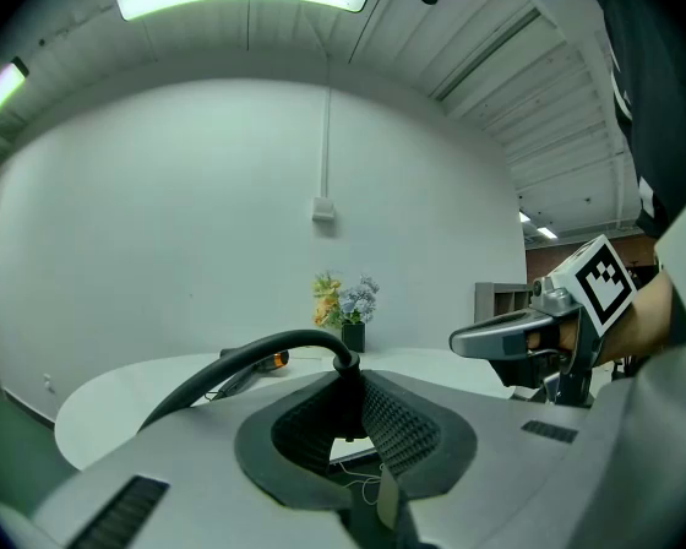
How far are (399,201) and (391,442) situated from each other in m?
1.05

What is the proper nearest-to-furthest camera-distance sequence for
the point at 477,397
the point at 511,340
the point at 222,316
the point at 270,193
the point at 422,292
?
1. the point at 477,397
2. the point at 511,340
3. the point at 222,316
4. the point at 270,193
5. the point at 422,292

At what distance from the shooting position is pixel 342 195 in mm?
865

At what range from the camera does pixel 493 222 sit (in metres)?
1.24

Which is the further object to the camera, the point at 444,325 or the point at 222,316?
the point at 444,325

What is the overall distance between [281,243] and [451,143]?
4.931ft

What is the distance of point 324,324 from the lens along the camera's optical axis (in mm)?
590

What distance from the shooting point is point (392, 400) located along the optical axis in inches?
2.97

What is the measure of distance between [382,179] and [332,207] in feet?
1.22

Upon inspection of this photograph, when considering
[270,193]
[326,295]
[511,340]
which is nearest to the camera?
[511,340]

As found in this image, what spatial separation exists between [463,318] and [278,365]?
3.732 feet

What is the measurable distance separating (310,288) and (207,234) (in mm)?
509

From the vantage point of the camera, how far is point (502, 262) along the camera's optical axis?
49.12 inches

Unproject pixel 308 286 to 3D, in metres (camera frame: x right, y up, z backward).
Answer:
(-0.152, -0.050, -0.796)

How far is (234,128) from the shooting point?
73.8 cm

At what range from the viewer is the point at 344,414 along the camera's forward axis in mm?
101

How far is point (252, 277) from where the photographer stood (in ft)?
2.42

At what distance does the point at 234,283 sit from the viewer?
71.5 cm

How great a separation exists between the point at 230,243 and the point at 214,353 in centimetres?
47.2

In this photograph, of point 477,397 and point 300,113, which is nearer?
point 477,397

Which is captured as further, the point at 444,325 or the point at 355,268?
the point at 444,325

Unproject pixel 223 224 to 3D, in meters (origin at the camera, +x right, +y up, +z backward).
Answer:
(-0.515, 0.217, -0.715)

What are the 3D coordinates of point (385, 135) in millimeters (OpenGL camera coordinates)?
(251, 859, -975)
